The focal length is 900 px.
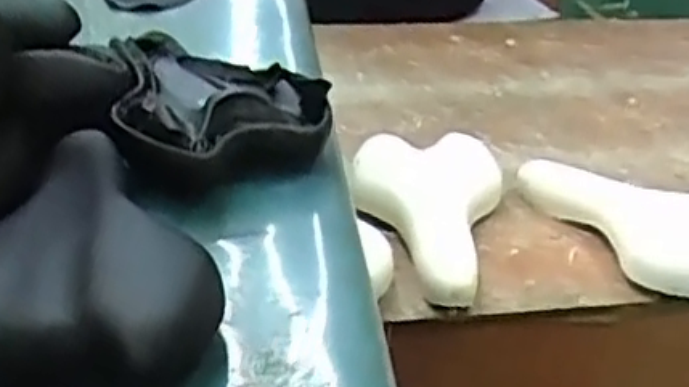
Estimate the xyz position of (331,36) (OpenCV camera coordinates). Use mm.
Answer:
(-21, -255, 1467)

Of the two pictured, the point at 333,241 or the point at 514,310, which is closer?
the point at 333,241

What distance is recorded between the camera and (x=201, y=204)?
613mm

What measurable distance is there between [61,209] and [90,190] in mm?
27

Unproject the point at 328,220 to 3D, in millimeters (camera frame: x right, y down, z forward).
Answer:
(-11, 19, 612)

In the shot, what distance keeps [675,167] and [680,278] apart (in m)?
0.31

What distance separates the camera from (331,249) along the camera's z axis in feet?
1.94

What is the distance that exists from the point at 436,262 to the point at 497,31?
85.4cm

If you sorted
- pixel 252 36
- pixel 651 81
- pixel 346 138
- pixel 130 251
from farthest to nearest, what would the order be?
pixel 651 81 > pixel 346 138 > pixel 252 36 > pixel 130 251

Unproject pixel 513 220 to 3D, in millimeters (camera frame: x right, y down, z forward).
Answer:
(176, 28, 940)

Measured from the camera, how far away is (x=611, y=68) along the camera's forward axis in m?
1.37

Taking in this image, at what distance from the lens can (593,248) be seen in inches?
34.64

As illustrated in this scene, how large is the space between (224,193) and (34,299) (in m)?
0.21

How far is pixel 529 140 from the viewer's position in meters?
1.15

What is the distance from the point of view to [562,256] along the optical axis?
882mm

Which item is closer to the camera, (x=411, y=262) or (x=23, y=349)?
(x=23, y=349)

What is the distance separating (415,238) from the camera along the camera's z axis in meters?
0.85

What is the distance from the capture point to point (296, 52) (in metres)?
1.00

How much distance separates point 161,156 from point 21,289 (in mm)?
180

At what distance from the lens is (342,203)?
2.088ft

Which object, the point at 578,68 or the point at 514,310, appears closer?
the point at 514,310

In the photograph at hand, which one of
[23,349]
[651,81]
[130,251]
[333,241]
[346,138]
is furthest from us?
[651,81]

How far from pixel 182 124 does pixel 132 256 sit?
17.2 cm
